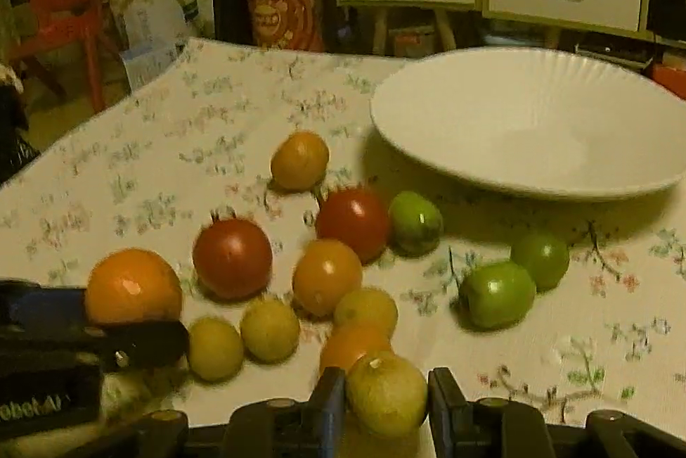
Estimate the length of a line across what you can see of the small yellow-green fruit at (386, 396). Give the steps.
True size ≈ 2.5 cm
Opposite edges: (385, 348), (388, 440)
Size in the image = √((388 - 385)² + (440 - 348)²) = 92 px
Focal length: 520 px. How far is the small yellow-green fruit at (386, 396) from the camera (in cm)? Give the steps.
Distance = focal length · true size / size in the image = 520 · 2.5 / 92 = 14.1 cm
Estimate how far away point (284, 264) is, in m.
0.27
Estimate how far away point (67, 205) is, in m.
0.33
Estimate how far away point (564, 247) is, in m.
0.23
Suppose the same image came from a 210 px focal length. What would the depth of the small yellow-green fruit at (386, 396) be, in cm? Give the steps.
Distance = focal length · true size / size in the image = 210 · 2.5 / 92 = 5.7 cm
